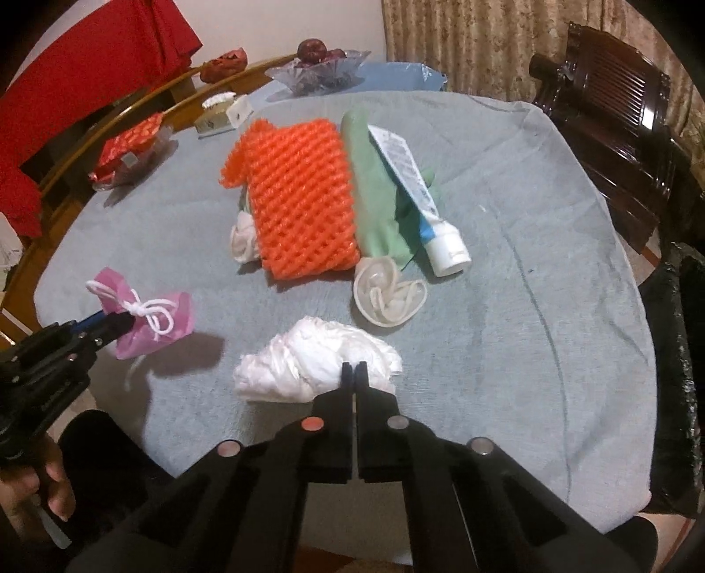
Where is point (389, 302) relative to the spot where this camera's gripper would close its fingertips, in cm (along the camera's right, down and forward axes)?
(2.0, -3.5, 2.9)

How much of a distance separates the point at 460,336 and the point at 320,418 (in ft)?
0.366

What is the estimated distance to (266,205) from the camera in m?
0.168

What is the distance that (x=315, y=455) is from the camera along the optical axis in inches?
2.69

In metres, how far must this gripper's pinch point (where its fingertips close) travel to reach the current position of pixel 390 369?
0.019

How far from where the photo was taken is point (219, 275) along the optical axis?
0.223 meters

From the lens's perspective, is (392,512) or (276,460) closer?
(276,460)

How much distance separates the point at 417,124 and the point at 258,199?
0.953ft

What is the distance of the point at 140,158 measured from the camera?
15.33 inches

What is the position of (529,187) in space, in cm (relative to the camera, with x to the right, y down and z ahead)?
(18.9, -12.0, 22.6)

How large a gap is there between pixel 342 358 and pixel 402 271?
91mm

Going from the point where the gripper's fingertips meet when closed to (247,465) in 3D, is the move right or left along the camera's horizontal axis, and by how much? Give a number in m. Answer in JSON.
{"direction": "left", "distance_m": 0.031}

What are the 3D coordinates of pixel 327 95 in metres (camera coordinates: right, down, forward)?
(-0.051, -0.406, 0.424)

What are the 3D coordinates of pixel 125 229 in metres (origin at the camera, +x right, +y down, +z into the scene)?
(-0.390, -0.121, 0.329)

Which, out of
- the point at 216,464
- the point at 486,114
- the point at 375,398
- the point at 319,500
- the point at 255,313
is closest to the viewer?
the point at 216,464

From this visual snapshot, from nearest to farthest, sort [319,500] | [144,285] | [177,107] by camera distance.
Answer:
1. [319,500]
2. [144,285]
3. [177,107]

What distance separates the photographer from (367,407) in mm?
91

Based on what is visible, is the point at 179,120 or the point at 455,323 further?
the point at 179,120

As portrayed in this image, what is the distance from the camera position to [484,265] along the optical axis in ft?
0.609

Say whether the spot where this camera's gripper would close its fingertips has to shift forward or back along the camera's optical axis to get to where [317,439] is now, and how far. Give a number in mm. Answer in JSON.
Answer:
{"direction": "back", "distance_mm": 54}

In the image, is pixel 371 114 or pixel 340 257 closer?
pixel 340 257

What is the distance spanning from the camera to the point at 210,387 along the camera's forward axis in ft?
0.547

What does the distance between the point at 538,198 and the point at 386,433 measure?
27.2 centimetres

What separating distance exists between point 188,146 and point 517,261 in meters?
0.688

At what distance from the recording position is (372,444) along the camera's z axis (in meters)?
0.073

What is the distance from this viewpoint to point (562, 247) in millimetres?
182

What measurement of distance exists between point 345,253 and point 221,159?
1.177 feet
